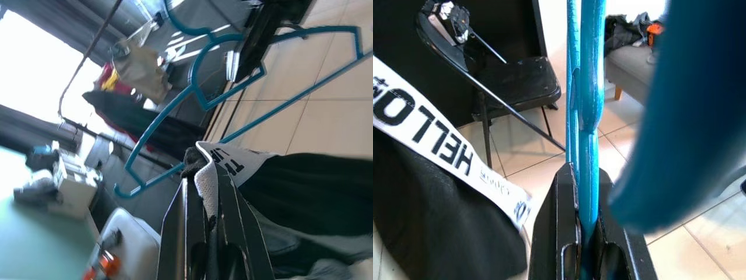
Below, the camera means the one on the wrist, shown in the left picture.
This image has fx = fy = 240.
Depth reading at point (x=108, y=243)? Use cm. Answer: 113.2 centimetres
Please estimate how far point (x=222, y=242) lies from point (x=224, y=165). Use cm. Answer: 5.7 centimetres
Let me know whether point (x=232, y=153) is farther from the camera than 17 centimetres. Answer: no
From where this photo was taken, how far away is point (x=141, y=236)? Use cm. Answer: 103.3 centimetres
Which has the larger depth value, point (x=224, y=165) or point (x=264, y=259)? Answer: point (x=224, y=165)
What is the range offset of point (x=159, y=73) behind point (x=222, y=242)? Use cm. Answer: 100.2 centimetres
